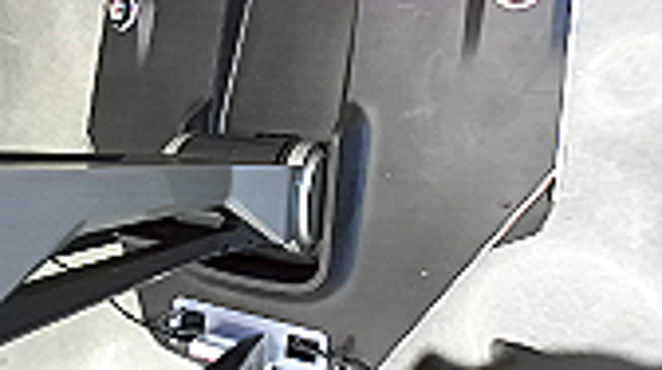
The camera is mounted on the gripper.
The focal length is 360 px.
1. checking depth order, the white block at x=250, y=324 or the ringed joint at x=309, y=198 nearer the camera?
ringed joint
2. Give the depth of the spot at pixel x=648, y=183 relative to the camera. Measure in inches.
21.6
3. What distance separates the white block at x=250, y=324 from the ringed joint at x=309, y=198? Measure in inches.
7.8
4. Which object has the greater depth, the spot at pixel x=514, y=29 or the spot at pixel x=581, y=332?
spot at pixel x=581, y=332
